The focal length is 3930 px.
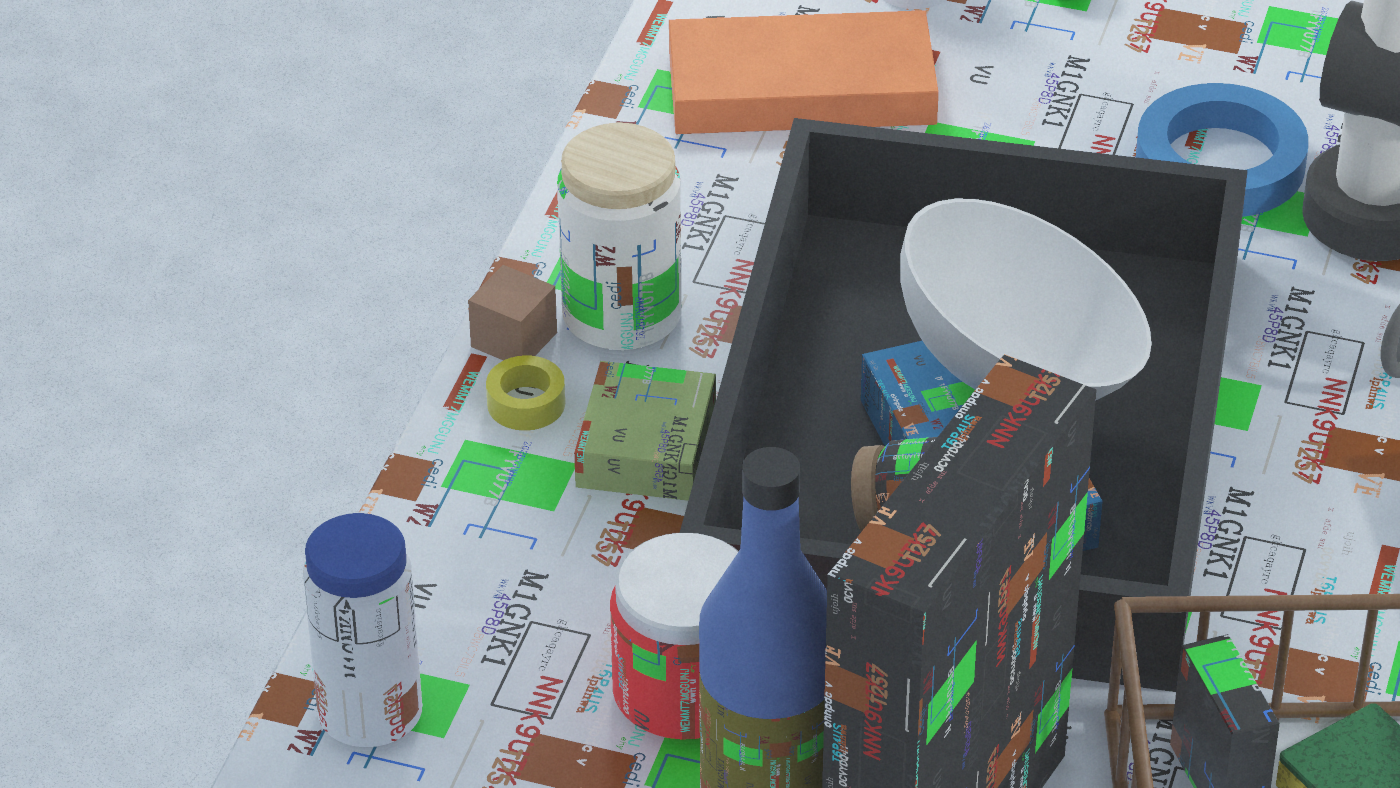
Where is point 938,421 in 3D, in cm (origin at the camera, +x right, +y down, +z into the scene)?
(14.8, 1.7, 243.5)

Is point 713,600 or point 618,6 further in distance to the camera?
point 618,6

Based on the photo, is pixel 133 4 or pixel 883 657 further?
pixel 133 4

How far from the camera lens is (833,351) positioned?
2.54 m

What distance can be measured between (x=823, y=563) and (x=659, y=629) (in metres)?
0.12

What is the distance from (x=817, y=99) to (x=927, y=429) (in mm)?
354

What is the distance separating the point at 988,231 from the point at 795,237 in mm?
156

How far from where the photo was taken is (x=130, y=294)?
3682 millimetres

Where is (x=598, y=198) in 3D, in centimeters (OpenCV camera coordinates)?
(-6.4, -12.2, 246.2)

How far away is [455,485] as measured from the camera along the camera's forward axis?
2.46m

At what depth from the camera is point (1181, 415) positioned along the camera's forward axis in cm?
249.8

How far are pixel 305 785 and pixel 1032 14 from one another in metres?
0.87

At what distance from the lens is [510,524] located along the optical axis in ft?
7.98

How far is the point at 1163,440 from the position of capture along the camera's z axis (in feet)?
8.14

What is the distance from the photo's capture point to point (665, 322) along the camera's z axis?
8.344 ft

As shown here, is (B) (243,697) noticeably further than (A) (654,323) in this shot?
Yes

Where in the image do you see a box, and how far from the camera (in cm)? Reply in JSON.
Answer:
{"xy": [802, 71], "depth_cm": 271.6}

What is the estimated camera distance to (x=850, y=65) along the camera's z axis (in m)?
2.72
